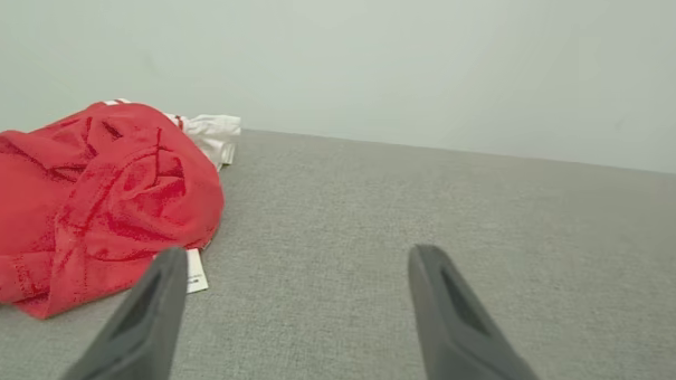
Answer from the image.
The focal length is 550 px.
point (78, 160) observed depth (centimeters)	31.9
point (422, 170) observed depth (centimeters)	46.4
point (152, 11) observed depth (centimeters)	67.5
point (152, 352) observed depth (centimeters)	7.9
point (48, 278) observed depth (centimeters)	27.2
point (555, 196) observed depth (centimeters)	43.5
